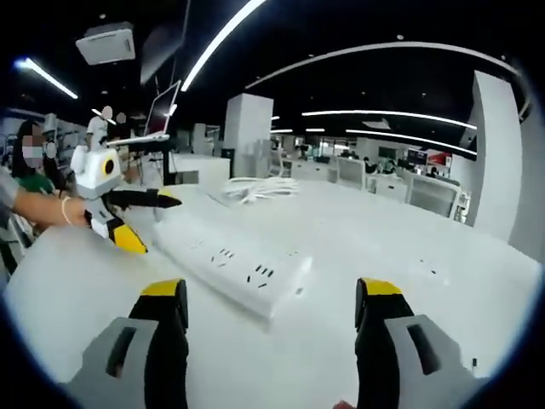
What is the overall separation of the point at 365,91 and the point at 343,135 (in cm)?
165.7

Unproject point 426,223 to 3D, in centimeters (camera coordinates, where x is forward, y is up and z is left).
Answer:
(40.8, -6.3, -48.7)

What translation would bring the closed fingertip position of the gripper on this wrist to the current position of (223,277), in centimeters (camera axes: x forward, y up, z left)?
(2.1, -1.1, 5.4)

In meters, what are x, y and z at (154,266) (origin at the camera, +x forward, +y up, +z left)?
(0.173, -0.075, 0.140)

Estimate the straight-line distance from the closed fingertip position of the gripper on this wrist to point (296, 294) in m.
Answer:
0.06

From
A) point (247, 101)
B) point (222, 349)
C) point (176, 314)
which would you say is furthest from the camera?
point (247, 101)

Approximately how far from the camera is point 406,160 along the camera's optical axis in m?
3.79

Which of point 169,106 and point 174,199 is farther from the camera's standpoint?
point 169,106

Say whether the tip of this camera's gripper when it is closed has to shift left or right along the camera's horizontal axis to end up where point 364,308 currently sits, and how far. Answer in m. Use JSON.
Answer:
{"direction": "right", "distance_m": 0.033}

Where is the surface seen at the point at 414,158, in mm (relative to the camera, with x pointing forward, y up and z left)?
(3614, 1228, -3848)

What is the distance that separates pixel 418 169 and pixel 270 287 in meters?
5.28

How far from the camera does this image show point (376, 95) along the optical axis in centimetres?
323.2

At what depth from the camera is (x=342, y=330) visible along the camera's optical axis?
0.12m

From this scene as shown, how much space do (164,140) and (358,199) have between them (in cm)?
80.4

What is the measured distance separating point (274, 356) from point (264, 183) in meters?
0.45

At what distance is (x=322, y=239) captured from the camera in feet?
0.96

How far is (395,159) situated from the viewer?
3985 millimetres

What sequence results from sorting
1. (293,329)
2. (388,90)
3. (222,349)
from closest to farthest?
(222,349), (293,329), (388,90)

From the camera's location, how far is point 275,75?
10.763 ft

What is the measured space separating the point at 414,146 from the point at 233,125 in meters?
5.19

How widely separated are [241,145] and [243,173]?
751mm

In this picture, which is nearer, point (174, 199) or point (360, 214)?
point (174, 199)

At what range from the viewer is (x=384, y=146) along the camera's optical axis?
4171 millimetres

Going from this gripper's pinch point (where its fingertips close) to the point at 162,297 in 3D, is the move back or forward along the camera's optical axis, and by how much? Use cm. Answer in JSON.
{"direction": "back", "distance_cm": 5.4}

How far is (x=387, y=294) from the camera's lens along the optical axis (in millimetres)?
71

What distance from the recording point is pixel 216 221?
328mm

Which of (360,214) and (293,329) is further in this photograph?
(360,214)
